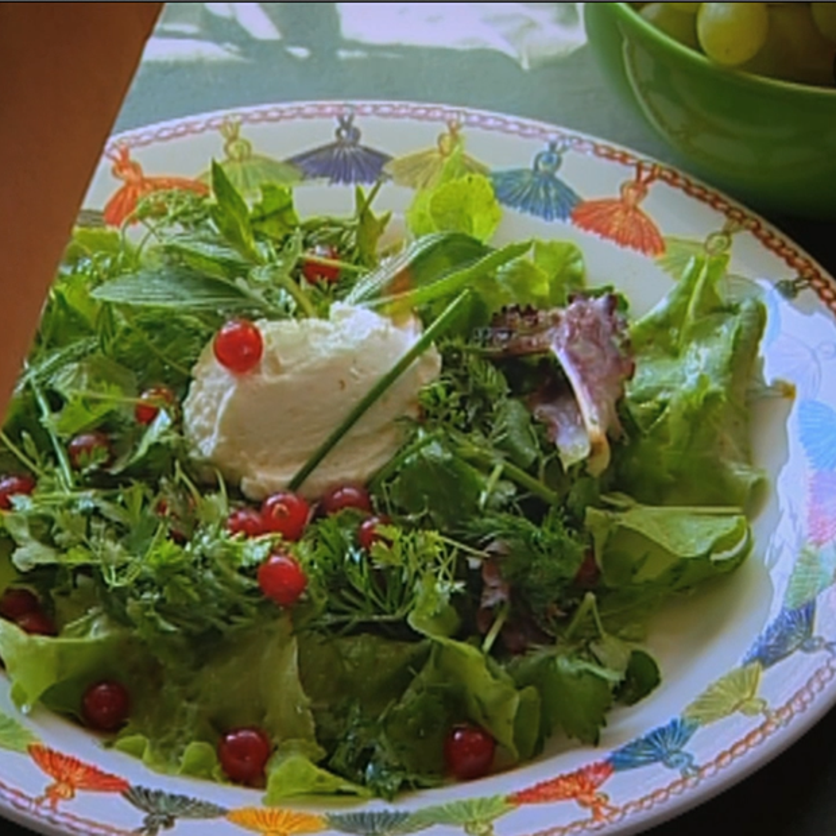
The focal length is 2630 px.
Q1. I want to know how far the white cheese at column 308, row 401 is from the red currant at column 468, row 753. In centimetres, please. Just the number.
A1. 9.7

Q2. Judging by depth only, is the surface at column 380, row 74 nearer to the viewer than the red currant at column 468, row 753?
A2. no

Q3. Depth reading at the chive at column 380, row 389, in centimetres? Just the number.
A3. 59.9

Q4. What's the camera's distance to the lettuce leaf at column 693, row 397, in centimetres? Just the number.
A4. 61.4

